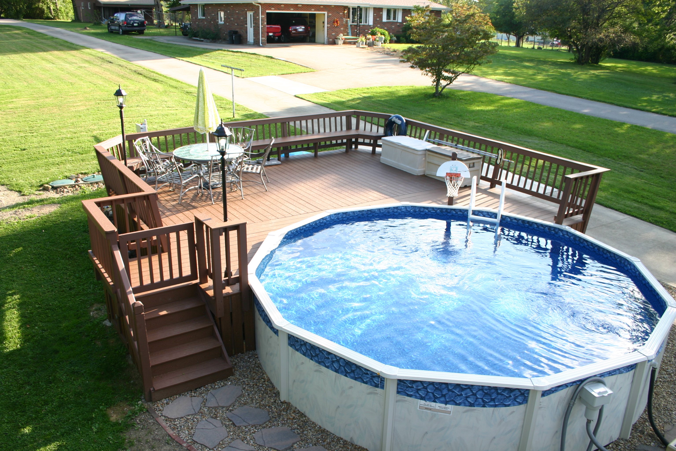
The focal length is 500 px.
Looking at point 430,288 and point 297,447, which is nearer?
point 297,447

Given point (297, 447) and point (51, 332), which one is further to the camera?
point (51, 332)

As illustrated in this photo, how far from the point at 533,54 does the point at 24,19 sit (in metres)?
41.4

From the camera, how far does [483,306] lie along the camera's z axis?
616 centimetres

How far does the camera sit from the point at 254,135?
13516 mm

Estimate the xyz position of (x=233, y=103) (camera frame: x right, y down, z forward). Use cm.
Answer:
(-310, -362, 1486)

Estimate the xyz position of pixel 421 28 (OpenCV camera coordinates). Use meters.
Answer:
(2.99, -7.09, 18.02)

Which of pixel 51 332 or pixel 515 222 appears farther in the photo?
pixel 515 222

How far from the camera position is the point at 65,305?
6391 millimetres

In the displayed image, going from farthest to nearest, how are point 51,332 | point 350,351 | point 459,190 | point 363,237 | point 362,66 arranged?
point 362,66 → point 459,190 → point 363,237 → point 51,332 → point 350,351

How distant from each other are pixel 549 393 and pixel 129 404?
12.8 feet

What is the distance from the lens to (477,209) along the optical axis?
8469 millimetres

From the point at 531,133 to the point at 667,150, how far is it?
360cm

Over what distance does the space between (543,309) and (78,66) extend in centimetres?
2269

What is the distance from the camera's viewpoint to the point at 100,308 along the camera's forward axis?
21.1ft

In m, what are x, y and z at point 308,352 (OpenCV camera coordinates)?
(-0.28, 1.20, 4.73)

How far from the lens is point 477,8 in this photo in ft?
59.7

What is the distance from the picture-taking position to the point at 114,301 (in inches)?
227

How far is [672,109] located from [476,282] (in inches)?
644

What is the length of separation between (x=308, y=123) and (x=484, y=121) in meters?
5.68

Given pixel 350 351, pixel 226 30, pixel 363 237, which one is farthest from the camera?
pixel 226 30

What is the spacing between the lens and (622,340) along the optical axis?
560cm

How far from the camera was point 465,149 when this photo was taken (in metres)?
10.2
